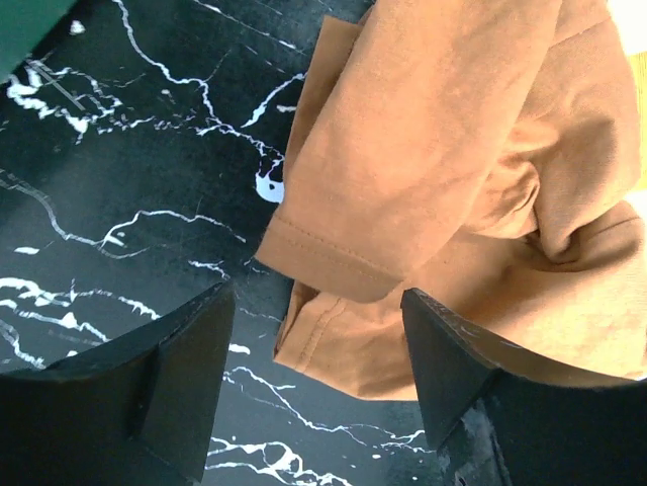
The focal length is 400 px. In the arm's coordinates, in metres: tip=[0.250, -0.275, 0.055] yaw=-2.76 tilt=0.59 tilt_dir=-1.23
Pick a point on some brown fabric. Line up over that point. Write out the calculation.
Brown fabric: pixel (463, 166)
Where the gripper would land: (318, 263)
Gap right in the image ≈ 0.047 m
Gap up in the image ≈ 0.049 m
Image right, in the arm's axes = (cos(yaw), sin(yaw)) = (cos(-2.76), sin(-2.76)) = (-0.928, -0.372)
Image up, in the arm's axes = (-sin(yaw), cos(yaw)) = (0.372, -0.928)
Move = gap right * image right + gap up * image up = 0.047 * (-0.928, -0.372) + 0.049 * (0.372, -0.928) = (-0.025, -0.063) m
New position = tip + move = (0.250, -0.275) + (-0.025, -0.063) = (0.225, -0.338) m
Distance to move = sqrt((-0.025)^2 + (-0.063)^2) = 0.068 m
Lined up already (within 0.02 m)? 0.068 >= 0.02, so no
